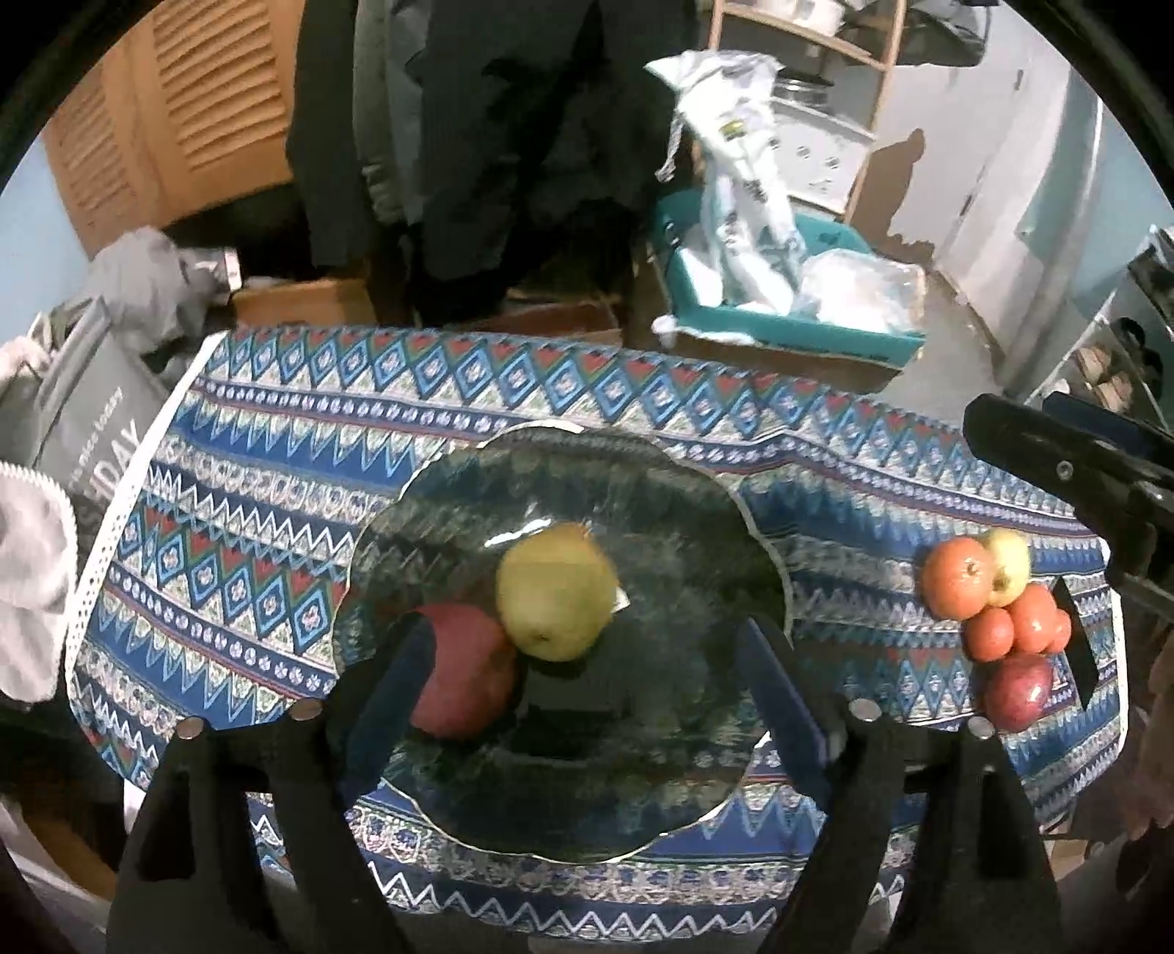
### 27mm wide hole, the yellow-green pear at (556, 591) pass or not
no

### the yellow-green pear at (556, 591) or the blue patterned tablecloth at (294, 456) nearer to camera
the yellow-green pear

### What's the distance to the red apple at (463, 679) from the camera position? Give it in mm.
roughly 194mm

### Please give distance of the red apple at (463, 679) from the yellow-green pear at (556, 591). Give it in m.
roughly 0.062m

